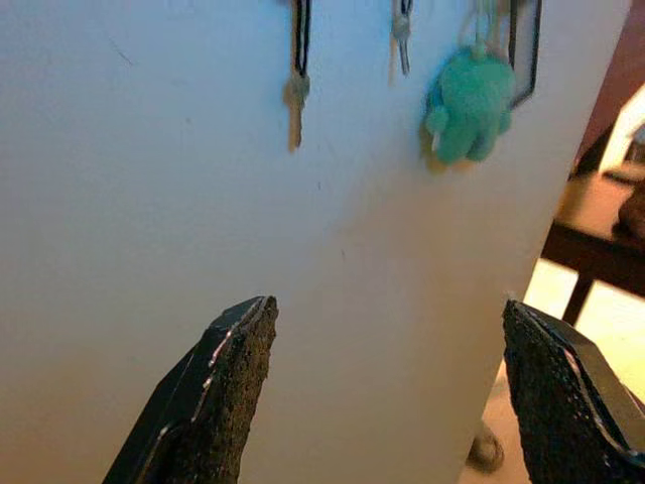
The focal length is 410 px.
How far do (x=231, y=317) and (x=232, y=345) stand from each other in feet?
0.038

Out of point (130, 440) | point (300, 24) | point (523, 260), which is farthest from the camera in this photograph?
point (523, 260)

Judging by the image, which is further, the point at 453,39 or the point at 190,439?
the point at 453,39

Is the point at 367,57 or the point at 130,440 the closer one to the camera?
the point at 130,440

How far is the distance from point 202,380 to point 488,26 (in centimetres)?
38.8

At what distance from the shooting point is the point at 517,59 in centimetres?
38.4

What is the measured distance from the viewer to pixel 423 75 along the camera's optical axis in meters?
0.344

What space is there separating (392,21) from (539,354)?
11.33 inches

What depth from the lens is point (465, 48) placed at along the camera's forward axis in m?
0.355

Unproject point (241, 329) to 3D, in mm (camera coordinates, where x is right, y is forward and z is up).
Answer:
(-19, 92, -20)

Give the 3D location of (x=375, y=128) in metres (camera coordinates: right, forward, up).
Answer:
(0.041, 0.338, 0.091)

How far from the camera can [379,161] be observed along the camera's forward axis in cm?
35.3

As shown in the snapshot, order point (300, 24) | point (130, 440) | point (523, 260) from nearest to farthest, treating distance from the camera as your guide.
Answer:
1. point (130, 440)
2. point (300, 24)
3. point (523, 260)

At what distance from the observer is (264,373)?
0.358 ft

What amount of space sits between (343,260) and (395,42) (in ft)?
0.603

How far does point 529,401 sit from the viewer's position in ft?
0.300

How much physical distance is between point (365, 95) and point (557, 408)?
11.05 inches

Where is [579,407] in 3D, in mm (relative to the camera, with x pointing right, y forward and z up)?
(45, 73, -30)

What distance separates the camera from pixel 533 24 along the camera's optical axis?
37.8 centimetres

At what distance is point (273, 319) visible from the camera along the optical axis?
114mm

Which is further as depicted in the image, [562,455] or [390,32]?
[390,32]

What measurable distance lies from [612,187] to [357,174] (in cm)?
77.8

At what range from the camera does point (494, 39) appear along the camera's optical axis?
14.23 inches
